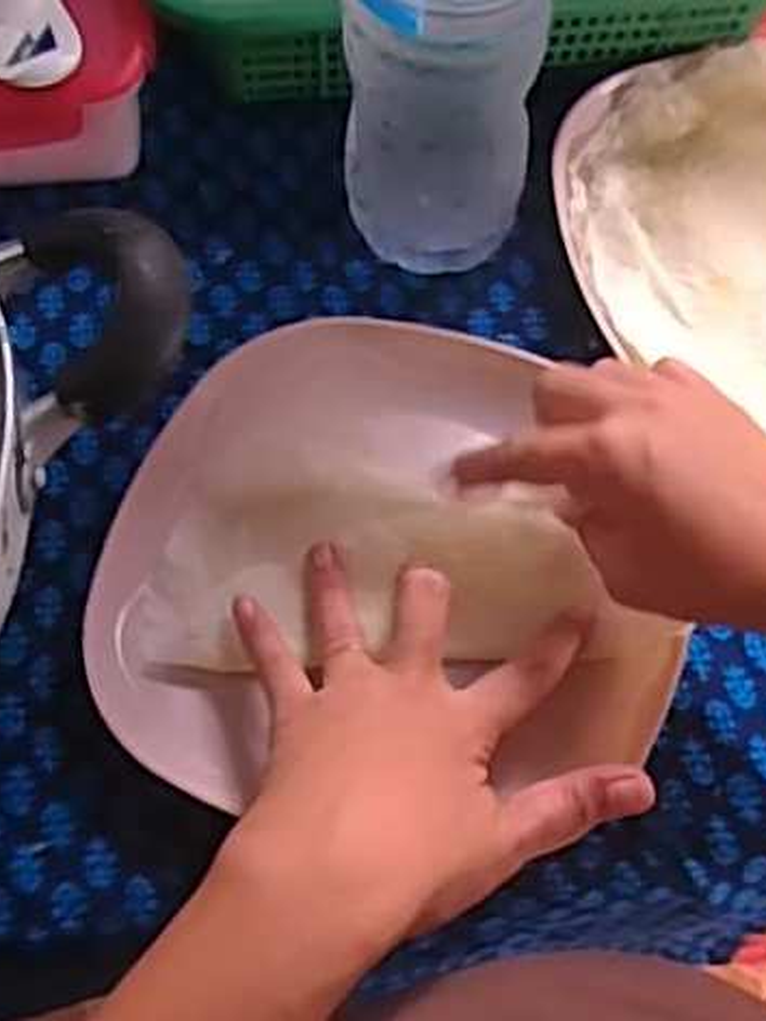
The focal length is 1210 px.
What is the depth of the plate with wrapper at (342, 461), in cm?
46.9
